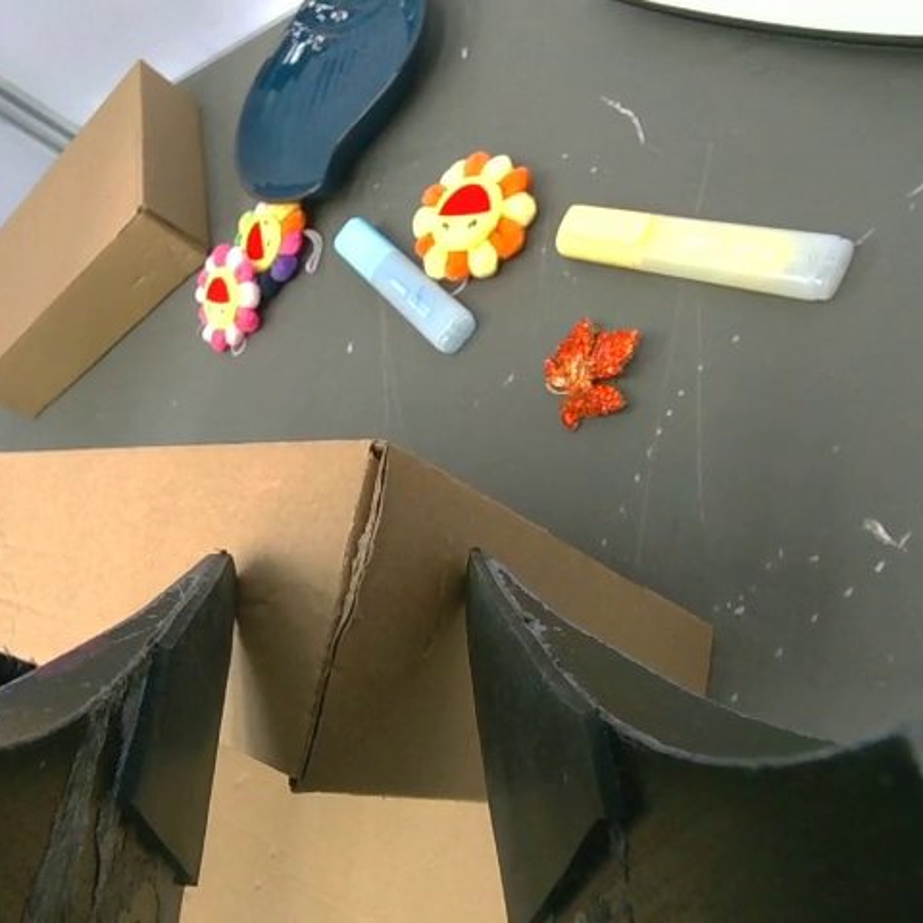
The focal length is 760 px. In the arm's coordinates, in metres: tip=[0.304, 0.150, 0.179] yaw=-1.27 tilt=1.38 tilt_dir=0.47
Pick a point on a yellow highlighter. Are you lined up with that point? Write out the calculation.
Yellow highlighter: pixel (793, 264)
Where the gripper would land if it went straight down: (354, 570)
Gap right in the image ≈ 0.075 m
Gap up in the image ≈ 0.133 m
Image right, in the arm's axes = (cos(yaw), sin(yaw)) = (cos(-1.27), sin(-1.27)) = (0.296, -0.955)
Image up, in the arm's axes = (-sin(yaw), cos(yaw)) = (0.955, 0.296)
Move = gap right × image right + gap up × image up = 0.075 × (0.296, -0.955) + 0.133 × (0.955, 0.296) = (0.149, -0.032) m
Goal = tip + move = (0.304, 0.150) + (0.149, -0.032) = (0.453, 0.118) m
Distance to move = √(0.149² + (-0.032)²) = 0.152 m
Lined up (within 0.02 m)? 0.152 ≥ 0.02, so no
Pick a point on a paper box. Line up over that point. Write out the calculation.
Paper box: pixel (20, 552)
Where the gripper would land if it went straight down: (354, 570)
Gap right in the image ≈ -0.117 m
Gap up in the image ≈ 0.026 m
Image right, in the arm's axes = (cos(yaw), sin(yaw)) = (cos(-1.27), sin(-1.27)) = (0.296, -0.955)
Image up, in the arm's axes = (-sin(yaw), cos(yaw)) = (0.955, 0.296)
Move = gap right × image right + gap up × image up = -0.117 × (0.296, -0.955) + 0.026 × (0.955, 0.296) = (-0.010, 0.119) m
Goal = tip + move = (0.304, 0.150) + (-0.010, 0.119) = (0.294, 0.269) m
Distance to move = √((-0.010)² + 0.119²) = 0.119 m
Lined up before the move (within 0.02 m)? 0.119 ≥ 0.02, so no
